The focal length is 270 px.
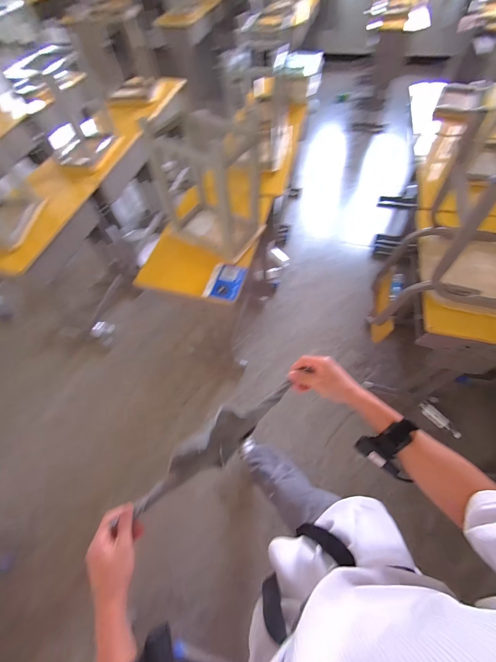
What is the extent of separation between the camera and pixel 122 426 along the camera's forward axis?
1.499m

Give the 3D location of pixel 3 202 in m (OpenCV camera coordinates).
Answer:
(-1.164, -0.614, 1.297)

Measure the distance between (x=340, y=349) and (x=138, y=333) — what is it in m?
1.319

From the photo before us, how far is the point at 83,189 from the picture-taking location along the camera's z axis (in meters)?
1.385

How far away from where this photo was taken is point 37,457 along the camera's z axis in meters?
1.261

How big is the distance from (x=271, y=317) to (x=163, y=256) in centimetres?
86.8

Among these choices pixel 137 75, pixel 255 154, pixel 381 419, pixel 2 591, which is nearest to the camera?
pixel 381 419

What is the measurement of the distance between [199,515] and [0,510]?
0.848 meters

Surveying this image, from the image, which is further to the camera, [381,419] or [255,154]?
[255,154]

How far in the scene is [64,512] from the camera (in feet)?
4.303

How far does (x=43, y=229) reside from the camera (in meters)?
1.310

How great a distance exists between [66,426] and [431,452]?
1.551 m

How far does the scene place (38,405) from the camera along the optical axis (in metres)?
1.350

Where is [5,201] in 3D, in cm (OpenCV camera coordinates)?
(-116.5, -62.0, 130.6)

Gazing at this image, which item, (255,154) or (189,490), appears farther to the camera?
(189,490)

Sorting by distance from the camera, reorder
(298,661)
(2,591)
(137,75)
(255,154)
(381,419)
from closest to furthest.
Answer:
(298,661) < (381,419) < (255,154) < (2,591) < (137,75)

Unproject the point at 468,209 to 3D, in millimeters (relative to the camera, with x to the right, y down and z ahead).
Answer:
(556, -306, 687)

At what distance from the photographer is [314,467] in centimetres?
138.9

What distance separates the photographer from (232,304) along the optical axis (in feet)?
5.335

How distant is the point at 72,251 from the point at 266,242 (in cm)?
109.9

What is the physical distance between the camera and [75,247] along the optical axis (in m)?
1.500

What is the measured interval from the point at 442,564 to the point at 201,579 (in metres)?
1.034

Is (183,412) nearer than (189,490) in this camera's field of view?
No
